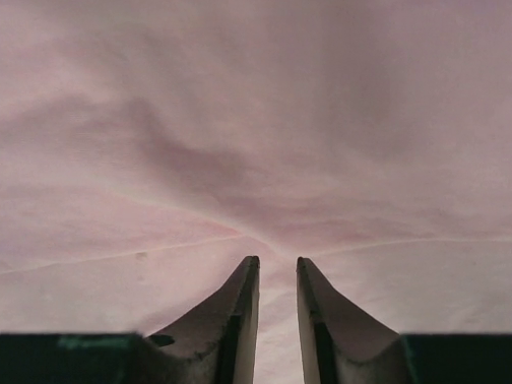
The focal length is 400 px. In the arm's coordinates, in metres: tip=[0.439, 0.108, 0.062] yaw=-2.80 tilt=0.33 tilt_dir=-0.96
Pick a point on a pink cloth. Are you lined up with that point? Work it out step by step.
Pink cloth: pixel (389, 125)
Where the gripper would land: (286, 202)
Offset right in the image ≈ 0.043 m
Offset up in the image ≈ 0.039 m
Image right, in the arm's axes = (cos(yaw), sin(yaw)) = (cos(-2.80), sin(-2.80)) = (-0.942, -0.335)
Image up, in the arm's axes = (-sin(yaw), cos(yaw)) = (0.335, -0.942)
Move = offset right × image right + offset up × image up = 0.043 × (-0.942, -0.335) + 0.039 × (0.335, -0.942) = (-0.027, -0.051) m
Goal = tip + move = (0.439, 0.108) + (-0.027, -0.051) = (0.412, 0.057) m
Distance to move = √((-0.027)² + (-0.051)²) = 0.058 m
Lined up (within 0.02 m)? 0.058 ≥ 0.02, so no
